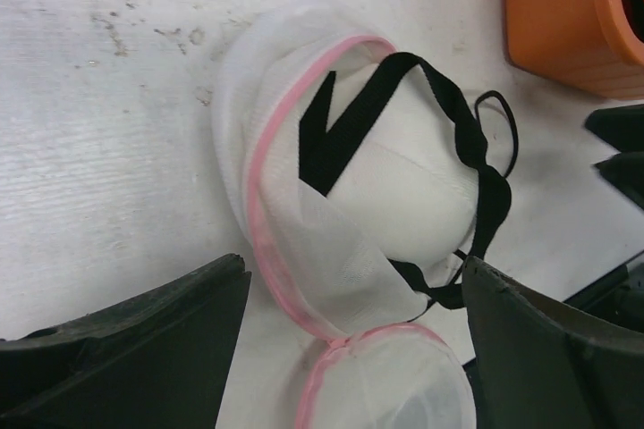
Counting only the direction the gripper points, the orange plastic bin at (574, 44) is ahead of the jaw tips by 8 in.
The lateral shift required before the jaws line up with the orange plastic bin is 6 in right.
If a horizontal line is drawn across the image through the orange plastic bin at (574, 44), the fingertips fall below it.
